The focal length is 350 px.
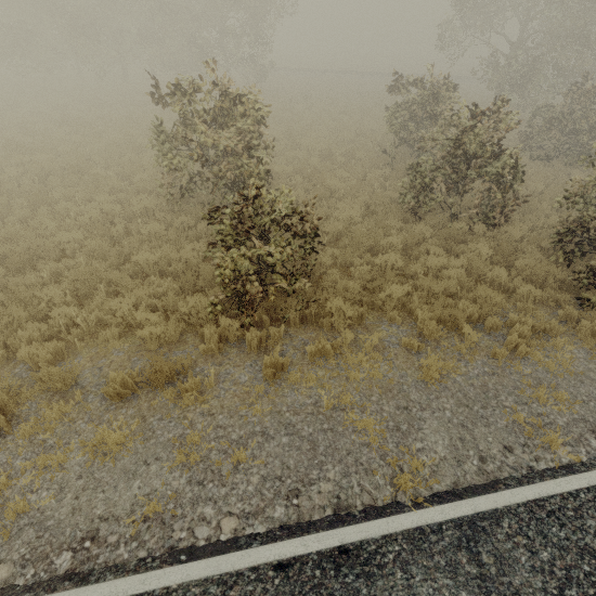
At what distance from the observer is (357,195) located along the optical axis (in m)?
12.0

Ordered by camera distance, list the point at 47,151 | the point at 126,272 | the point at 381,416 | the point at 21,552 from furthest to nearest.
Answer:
the point at 47,151 → the point at 126,272 → the point at 381,416 → the point at 21,552

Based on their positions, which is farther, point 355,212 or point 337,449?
point 355,212

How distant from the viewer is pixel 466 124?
29.3 feet

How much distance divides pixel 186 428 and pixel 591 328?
7.73m

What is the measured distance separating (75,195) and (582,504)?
548 inches

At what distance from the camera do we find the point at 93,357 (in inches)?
243

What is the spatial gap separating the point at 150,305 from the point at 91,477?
3.55 m

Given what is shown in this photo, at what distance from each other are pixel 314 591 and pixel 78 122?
2184cm

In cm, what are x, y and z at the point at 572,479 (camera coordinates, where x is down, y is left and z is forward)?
(238, -361, 437)

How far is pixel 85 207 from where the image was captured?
34.4 feet

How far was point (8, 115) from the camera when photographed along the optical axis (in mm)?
18299

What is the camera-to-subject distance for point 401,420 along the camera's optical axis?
520 centimetres

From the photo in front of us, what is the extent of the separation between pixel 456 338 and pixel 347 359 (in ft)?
7.41

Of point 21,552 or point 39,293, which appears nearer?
point 21,552

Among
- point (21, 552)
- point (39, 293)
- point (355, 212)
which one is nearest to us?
point (21, 552)

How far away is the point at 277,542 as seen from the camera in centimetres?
381

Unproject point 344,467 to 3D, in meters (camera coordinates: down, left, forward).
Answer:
(2.29, -0.63, 4.62)

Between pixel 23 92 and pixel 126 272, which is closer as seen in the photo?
pixel 126 272

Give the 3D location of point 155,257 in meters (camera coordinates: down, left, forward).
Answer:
(-0.93, 3.26, 8.12)

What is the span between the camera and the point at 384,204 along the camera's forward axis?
11.1 metres

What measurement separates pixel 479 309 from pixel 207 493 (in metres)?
6.24

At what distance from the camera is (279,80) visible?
34322 millimetres
